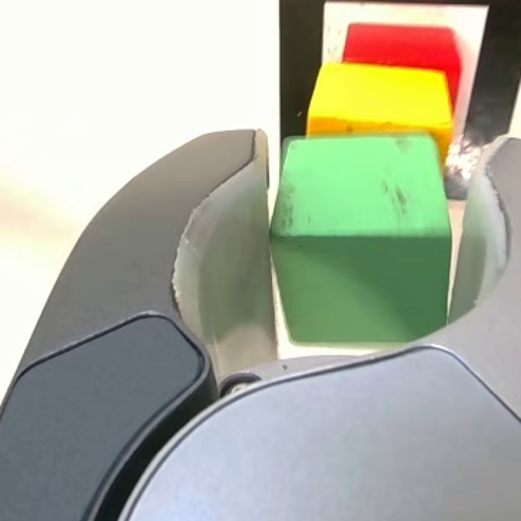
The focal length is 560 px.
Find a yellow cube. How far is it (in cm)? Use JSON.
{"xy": [358, 98], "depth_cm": 16.7}
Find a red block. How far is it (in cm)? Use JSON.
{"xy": [374, 43], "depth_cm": 20.2}
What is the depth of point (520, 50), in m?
0.22
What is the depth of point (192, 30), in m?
0.24
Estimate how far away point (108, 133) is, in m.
0.27
